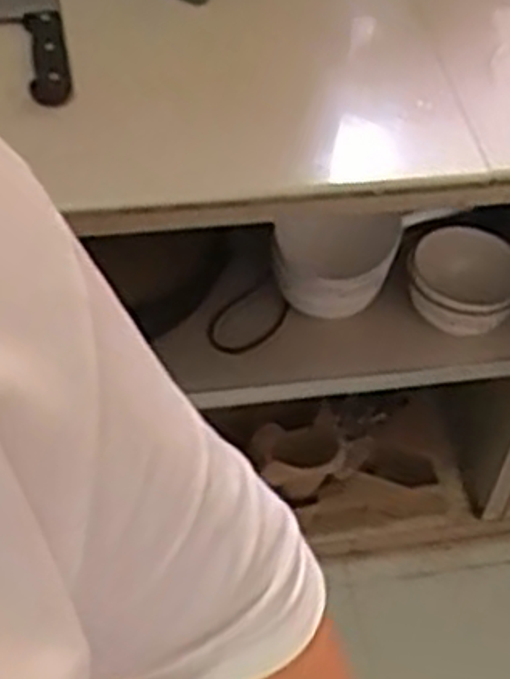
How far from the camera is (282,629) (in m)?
0.361

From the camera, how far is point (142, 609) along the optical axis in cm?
31.0

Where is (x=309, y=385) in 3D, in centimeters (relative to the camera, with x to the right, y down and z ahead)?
(5.9, 4.9, 114.5)

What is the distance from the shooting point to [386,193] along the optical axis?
808 millimetres

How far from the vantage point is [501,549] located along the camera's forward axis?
1.490 metres

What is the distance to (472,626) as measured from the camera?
1415 mm

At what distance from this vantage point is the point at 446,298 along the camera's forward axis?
1129 mm

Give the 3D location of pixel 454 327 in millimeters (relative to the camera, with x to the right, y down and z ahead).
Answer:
(214, -13, 1144)

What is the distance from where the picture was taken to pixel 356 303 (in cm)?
110.0

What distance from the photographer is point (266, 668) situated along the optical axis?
0.358m

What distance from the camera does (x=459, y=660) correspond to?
1.362 meters

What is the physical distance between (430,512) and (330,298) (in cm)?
40.7

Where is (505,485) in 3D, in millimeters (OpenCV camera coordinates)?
(325, 188, 1384)

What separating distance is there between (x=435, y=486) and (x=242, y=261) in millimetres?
415
